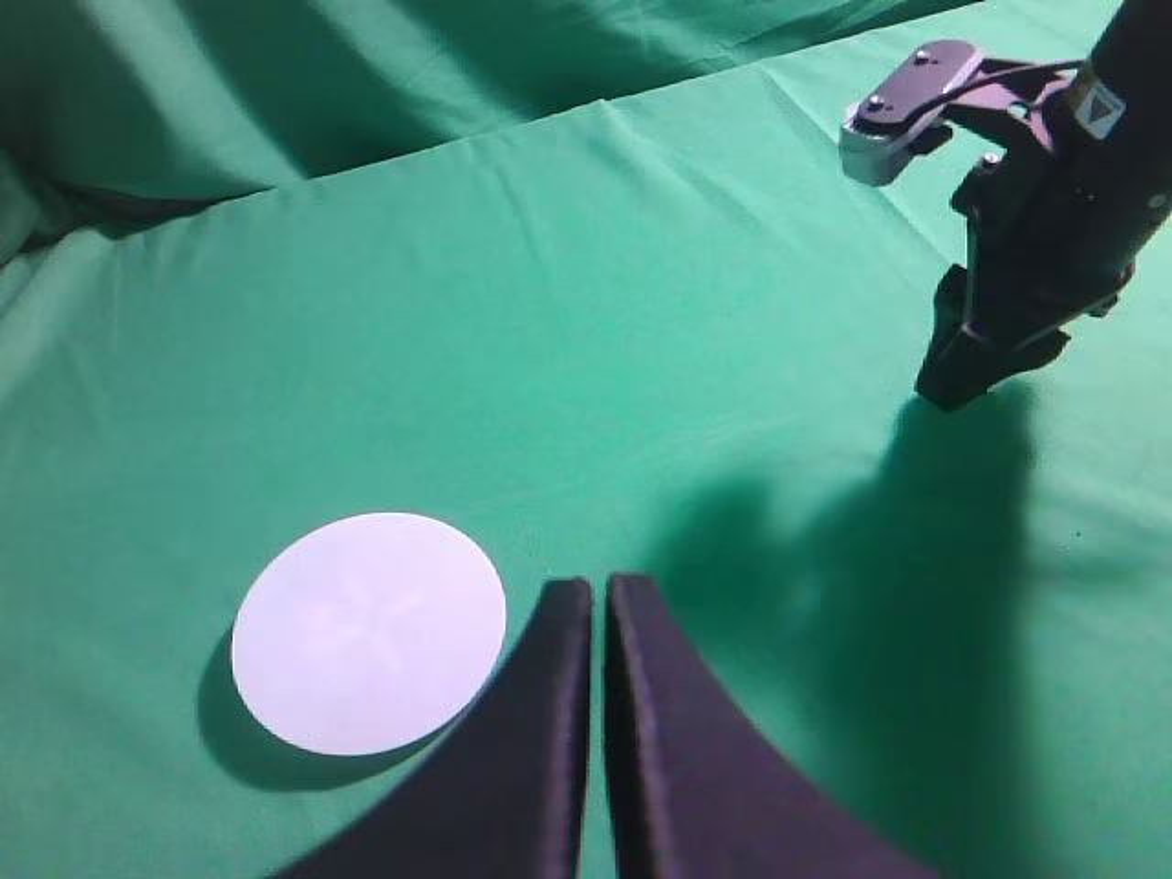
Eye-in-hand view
Prompt: What width must the gripper clear to close on the round white plate? Use a full sentence.
Response: The round white plate has a width of 118 millimeters.

Prompt: So how far away from us is the round white plate in this picture? Use a full sentence.
Response: The round white plate sits 399 millimeters from the camera.

Prompt: What's the range from the camera to the green table cloth seen at [608, 337]? Use a full sentence.
Response: From the viewpoint of this photo, the green table cloth seen at [608, 337] is 521 millimeters away.

